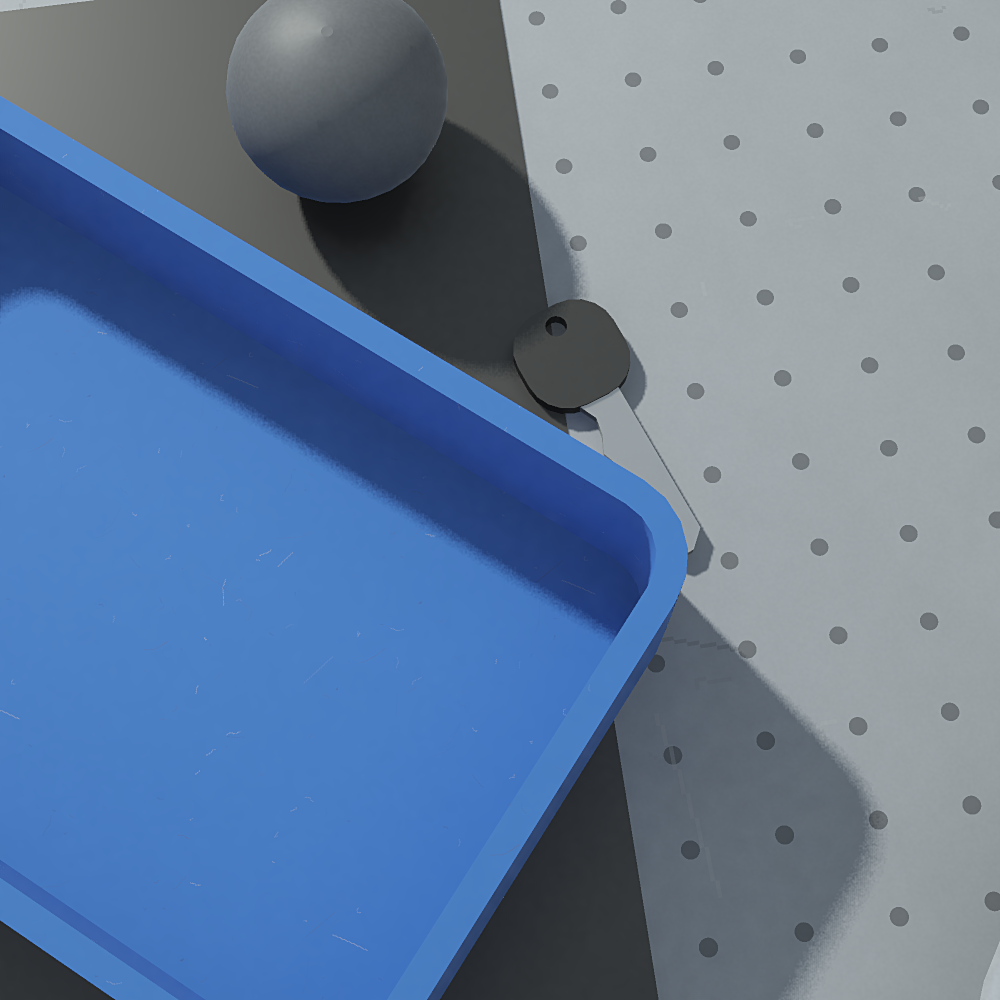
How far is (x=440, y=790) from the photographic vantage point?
30.3cm

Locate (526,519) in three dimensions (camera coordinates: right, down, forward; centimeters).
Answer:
(0.5, 0.3, 31.7)

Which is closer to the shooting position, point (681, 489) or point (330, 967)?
point (330, 967)

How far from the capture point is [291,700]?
1.009ft

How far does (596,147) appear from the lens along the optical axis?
342 millimetres

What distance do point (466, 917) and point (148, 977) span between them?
48 mm

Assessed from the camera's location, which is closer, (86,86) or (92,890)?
(92,890)

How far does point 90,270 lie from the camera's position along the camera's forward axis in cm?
33.1

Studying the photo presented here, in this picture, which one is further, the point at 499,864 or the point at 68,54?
the point at 68,54

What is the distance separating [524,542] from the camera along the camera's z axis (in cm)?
31.6

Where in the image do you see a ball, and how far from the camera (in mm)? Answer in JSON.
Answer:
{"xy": [337, 95], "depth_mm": 304}

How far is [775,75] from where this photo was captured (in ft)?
1.138

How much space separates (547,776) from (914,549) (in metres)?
0.088

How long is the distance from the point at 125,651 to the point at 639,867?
9.6 centimetres

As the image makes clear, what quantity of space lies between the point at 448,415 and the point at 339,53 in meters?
0.065

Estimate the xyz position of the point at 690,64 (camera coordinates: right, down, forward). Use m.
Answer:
(0.037, -0.085, 0.348)

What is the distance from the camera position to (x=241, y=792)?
0.994 ft

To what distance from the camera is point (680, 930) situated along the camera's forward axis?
0.982ft
